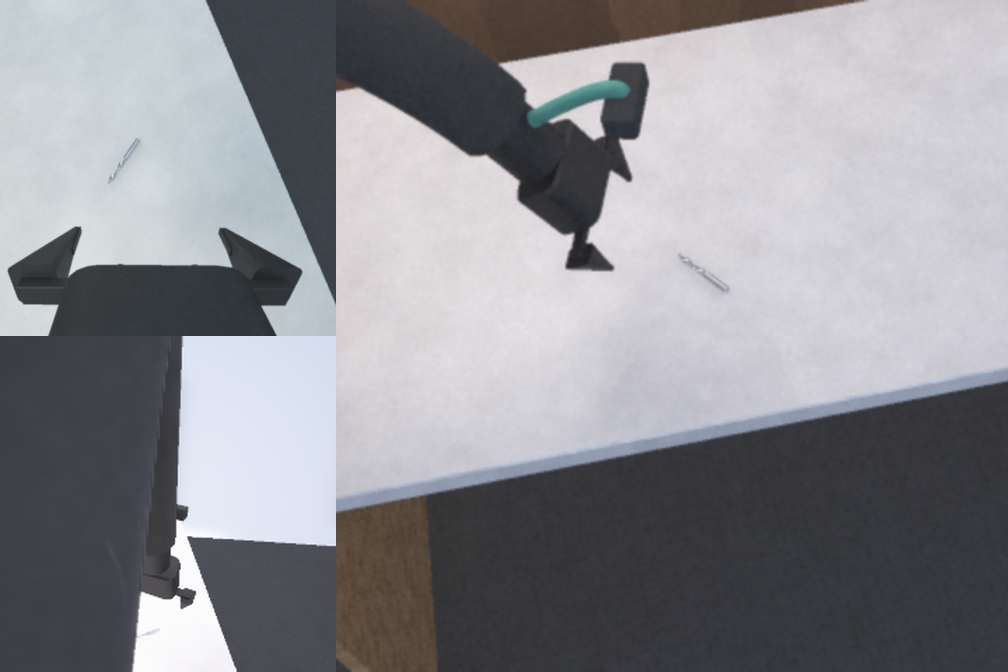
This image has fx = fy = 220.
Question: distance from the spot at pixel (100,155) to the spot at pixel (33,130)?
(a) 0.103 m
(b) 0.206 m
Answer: (a) 0.103 m

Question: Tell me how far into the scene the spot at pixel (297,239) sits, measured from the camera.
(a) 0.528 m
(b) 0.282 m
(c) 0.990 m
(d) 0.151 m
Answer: (b) 0.282 m

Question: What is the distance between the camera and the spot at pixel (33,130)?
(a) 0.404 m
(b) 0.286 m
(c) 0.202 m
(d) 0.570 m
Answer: (b) 0.286 m

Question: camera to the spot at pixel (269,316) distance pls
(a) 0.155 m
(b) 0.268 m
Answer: (b) 0.268 m

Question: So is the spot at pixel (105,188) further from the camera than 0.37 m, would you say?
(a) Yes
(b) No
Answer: (b) No

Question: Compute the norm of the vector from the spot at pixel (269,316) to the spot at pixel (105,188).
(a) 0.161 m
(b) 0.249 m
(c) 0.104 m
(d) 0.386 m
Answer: (b) 0.249 m

